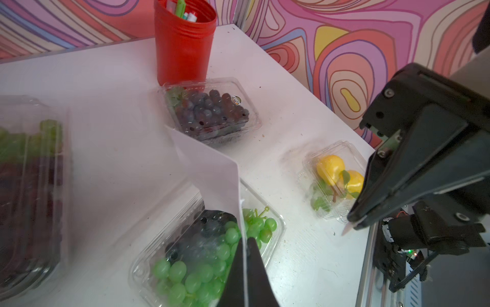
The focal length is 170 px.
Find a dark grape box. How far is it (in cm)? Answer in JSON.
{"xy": [211, 109], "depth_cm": 31.5}
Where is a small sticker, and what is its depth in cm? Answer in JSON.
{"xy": [237, 100], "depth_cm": 34.6}
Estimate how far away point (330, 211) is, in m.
0.33
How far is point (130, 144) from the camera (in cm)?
29.8
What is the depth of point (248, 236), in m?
0.24
